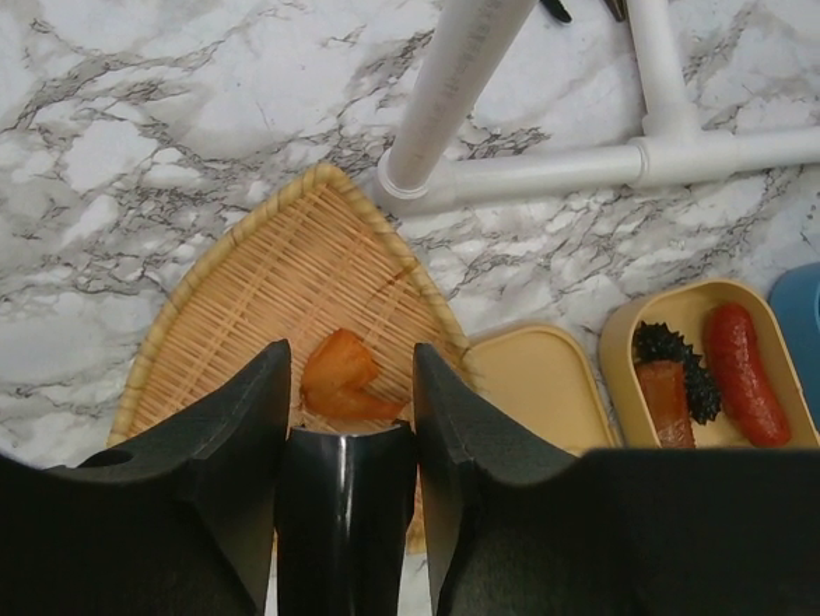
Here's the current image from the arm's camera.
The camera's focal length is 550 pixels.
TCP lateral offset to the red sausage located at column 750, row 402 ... right 24.2 cm
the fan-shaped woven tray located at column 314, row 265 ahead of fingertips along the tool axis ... 14.4 cm
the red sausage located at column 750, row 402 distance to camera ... 34.1 cm
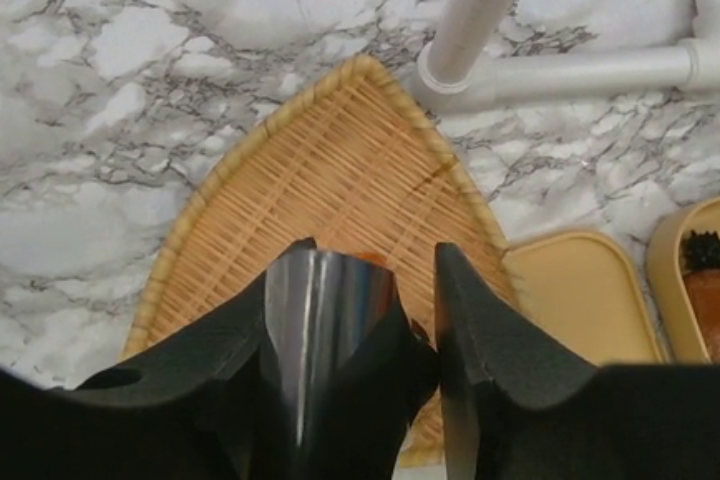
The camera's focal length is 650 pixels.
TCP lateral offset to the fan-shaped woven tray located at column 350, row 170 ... left 2.5 cm
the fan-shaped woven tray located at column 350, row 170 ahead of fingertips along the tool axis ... 16.6 cm
